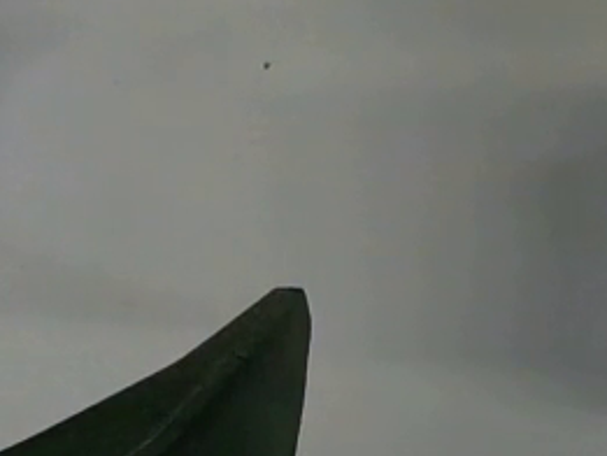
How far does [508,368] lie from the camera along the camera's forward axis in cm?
27.5

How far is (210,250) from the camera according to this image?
0.319 meters

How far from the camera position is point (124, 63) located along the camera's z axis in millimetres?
315

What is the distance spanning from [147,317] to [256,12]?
119mm

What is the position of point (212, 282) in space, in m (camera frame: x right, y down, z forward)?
(-0.029, 0.018, 0.322)

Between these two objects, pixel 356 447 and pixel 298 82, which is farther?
pixel 356 447

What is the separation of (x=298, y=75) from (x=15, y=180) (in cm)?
12.6

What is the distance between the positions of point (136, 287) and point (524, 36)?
0.168 m

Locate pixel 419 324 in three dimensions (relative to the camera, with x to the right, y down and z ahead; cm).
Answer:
(3.6, 3.0, 28.6)

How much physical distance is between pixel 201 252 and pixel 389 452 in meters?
0.091

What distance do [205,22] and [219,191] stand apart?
5.5 cm

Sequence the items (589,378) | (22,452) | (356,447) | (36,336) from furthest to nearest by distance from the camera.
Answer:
(36,336)
(356,447)
(589,378)
(22,452)

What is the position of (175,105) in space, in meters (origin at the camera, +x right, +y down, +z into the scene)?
(-0.040, -0.040, 0.310)

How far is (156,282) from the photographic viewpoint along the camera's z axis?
0.335 meters

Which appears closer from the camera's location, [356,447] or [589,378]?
[589,378]

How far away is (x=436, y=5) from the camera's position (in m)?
0.255

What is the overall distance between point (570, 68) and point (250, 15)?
0.102m

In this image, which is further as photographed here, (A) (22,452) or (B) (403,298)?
(B) (403,298)

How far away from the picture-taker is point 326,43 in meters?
0.275

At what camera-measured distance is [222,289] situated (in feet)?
1.054

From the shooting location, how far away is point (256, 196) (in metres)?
0.304

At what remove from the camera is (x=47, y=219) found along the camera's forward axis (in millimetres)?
352

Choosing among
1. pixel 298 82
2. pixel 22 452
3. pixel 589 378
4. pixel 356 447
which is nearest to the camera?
pixel 22 452
